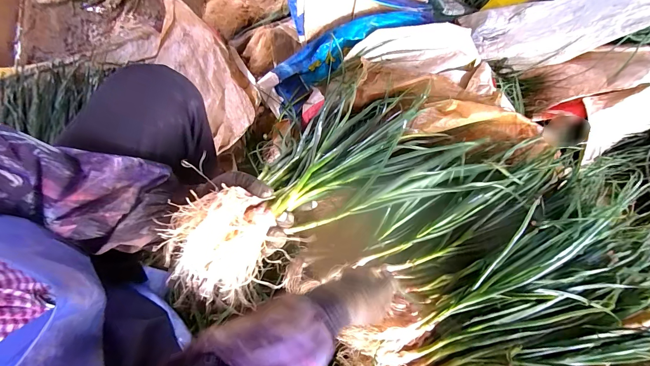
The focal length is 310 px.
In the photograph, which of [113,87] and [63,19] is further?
[63,19]

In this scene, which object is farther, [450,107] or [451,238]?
[450,107]

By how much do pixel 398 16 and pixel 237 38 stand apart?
0.49 meters

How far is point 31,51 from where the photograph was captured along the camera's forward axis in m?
1.08

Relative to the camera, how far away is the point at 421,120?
0.61 metres

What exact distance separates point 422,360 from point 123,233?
1.536 feet

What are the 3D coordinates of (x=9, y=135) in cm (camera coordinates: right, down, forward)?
(-32.1, -4.8, 31.2)

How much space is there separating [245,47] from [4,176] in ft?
2.43

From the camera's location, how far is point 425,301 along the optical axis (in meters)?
0.51

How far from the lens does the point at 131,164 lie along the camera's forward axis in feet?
1.17

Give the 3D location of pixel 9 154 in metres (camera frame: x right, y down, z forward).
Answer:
(-0.304, -0.028, 0.296)

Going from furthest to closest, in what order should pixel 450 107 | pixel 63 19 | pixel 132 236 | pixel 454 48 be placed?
pixel 63 19
pixel 454 48
pixel 450 107
pixel 132 236

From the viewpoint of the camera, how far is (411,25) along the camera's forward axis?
2.533ft

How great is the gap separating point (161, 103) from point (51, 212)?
0.518 feet

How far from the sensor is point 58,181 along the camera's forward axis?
0.31 m

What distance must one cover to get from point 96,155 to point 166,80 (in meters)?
0.12

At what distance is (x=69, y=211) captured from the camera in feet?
1.02

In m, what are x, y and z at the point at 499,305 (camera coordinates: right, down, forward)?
(0.289, 0.203, 0.507)

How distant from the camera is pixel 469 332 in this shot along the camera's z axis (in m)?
0.50

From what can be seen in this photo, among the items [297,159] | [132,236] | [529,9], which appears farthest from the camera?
[529,9]

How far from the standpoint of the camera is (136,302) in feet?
1.17

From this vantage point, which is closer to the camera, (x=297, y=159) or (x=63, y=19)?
(x=297, y=159)

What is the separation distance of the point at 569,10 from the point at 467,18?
27.9 cm
